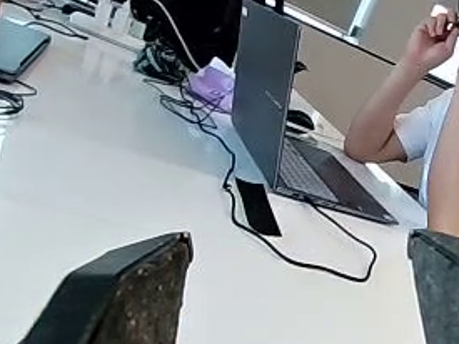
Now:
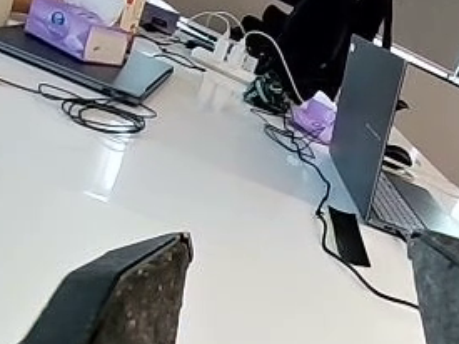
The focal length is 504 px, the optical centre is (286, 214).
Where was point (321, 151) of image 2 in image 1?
[223, 120]
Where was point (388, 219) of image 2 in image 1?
[295, 186]
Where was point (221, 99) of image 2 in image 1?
[108, 69]
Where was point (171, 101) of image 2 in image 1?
[51, 74]
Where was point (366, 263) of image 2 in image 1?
[277, 232]
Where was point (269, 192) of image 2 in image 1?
[172, 168]
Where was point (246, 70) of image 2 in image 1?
[133, 37]
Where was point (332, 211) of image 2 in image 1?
[240, 182]
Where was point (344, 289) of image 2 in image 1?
[261, 262]
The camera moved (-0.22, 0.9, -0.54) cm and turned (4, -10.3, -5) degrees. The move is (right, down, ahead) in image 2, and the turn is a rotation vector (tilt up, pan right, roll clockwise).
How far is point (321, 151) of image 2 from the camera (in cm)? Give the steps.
In image 1: (223, 120)
Lens distortion: small
Corrected for the turn = (223, 120) rotated by (-4, 10.3, 5) degrees = (321, 155)
Disparity in y = 155 − 151 = 4 px, too small to triangulate
Estimated depth ≈ 102.2 cm
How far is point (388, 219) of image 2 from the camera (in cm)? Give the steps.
In image 1: (295, 186)
Lens distortion: small
Corrected for the turn = (295, 186) rotated by (-4, 10.3, 5) degrees = (388, 226)
Disparity in y = 226 − 219 = 7 px, too small to triangulate
Estimated depth ≈ 80.0 cm
